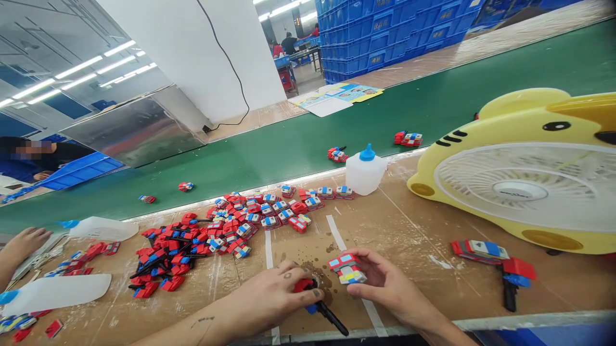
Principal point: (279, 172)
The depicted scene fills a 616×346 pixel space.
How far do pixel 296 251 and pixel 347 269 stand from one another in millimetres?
137

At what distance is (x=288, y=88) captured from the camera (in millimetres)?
3422

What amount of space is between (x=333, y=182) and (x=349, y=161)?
14.8cm

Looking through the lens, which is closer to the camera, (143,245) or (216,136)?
(143,245)

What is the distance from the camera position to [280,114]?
98.3 cm

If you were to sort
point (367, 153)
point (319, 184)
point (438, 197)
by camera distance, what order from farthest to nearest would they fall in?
1. point (319, 184)
2. point (438, 197)
3. point (367, 153)

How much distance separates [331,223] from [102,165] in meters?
1.670

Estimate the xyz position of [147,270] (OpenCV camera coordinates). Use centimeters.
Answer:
(-35.7, 35.4, 40.8)

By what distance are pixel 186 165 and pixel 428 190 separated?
3.427 feet

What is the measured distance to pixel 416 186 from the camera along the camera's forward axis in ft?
1.145

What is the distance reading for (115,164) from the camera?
1184 millimetres

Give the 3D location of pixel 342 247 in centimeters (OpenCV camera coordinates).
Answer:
(14.2, 22.2, 33.7)

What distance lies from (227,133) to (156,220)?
2.552ft

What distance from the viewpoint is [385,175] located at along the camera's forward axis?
429mm

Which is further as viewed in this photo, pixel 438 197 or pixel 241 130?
pixel 241 130

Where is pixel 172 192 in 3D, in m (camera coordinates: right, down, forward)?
(-0.522, 0.133, 0.739)

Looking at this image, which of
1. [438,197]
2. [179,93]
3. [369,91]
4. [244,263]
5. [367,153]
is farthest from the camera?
[179,93]

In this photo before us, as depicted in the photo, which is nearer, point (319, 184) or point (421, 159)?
point (421, 159)

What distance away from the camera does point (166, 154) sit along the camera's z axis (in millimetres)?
1056

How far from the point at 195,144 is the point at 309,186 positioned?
889 millimetres

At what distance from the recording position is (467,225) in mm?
307

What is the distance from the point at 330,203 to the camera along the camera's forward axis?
16.62 inches

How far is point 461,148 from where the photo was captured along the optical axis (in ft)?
0.772
